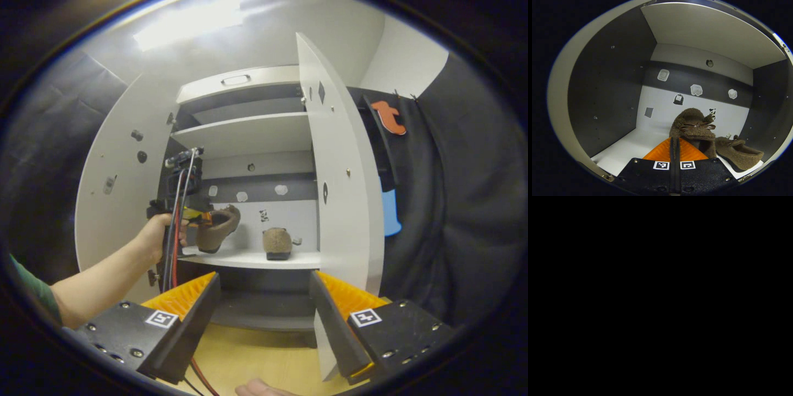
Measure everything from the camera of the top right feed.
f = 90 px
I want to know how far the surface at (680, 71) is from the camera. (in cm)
Around 29.1 centimetres.
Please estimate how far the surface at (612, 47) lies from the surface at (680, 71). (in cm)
I'd say 23.8 centimetres.
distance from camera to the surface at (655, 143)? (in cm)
That's 26.0 centimetres.
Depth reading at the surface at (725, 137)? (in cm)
About 26.1 centimetres from the camera.
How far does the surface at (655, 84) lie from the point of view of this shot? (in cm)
30.8 centimetres or so.
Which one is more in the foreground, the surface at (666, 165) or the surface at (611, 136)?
I'd say the surface at (666, 165).
